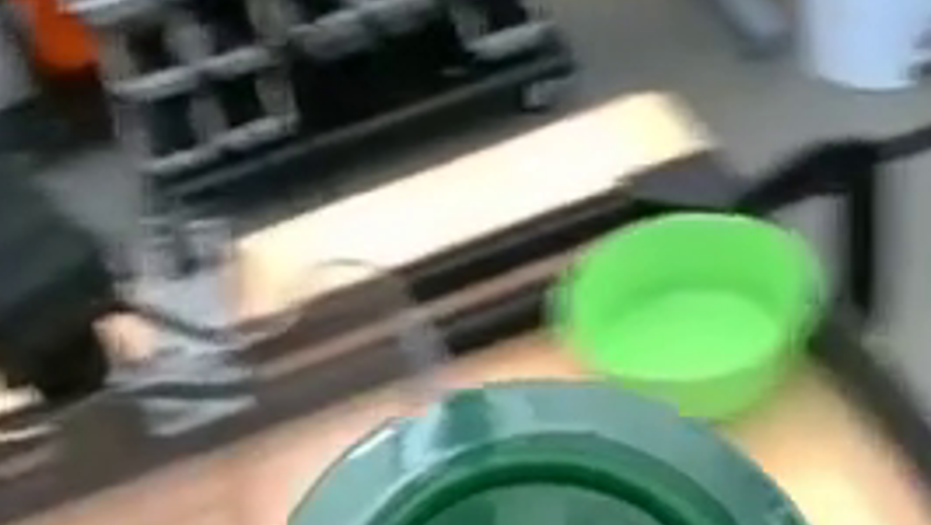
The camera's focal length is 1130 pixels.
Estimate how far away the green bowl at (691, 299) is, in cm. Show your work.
Physical size: about 12.3 cm
Edge pixels: (581, 256), (801, 349)
Size in pixels = sqrt((801 - 581)^2 + (349 - 256)^2) = 239 px
Depth = focal length * physical size / size in pixels = 1130 * 12.3 / 239 = 58.2 cm
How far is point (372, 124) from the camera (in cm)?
226.6
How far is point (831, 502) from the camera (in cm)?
49.6
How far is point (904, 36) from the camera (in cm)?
207.6
